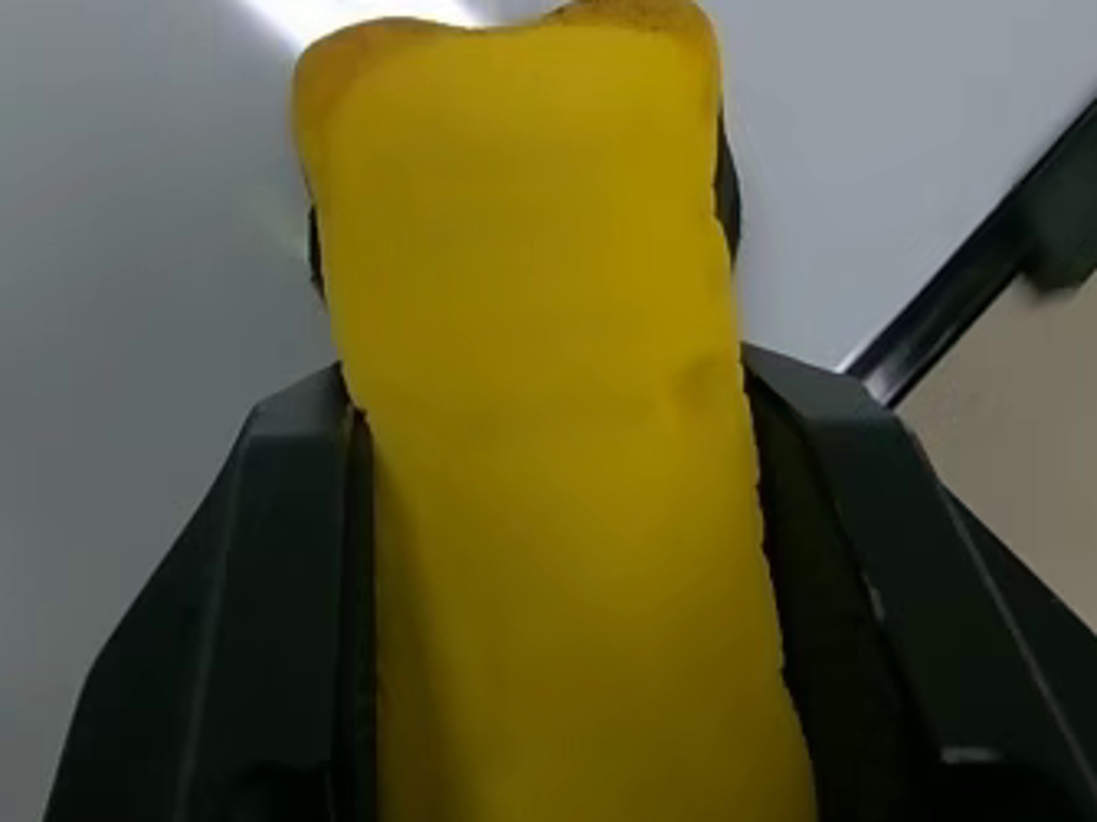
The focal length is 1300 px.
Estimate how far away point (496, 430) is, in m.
0.080
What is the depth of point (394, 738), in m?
0.076
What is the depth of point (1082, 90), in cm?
11.9
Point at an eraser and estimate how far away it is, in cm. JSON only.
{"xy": [568, 489], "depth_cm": 7.8}
